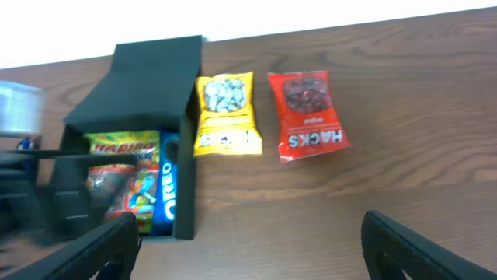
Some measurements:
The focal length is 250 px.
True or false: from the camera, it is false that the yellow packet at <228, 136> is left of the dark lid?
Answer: True.
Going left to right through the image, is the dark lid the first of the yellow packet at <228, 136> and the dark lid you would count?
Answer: Yes.
